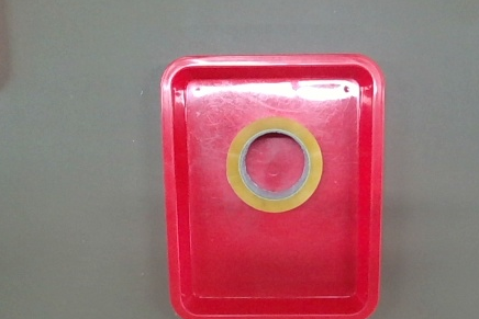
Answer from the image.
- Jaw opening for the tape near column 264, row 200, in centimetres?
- 11 centimetres
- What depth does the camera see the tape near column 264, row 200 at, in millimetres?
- 497 millimetres
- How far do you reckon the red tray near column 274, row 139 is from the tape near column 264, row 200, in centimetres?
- 9 centimetres
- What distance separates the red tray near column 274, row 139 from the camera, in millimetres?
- 537 millimetres
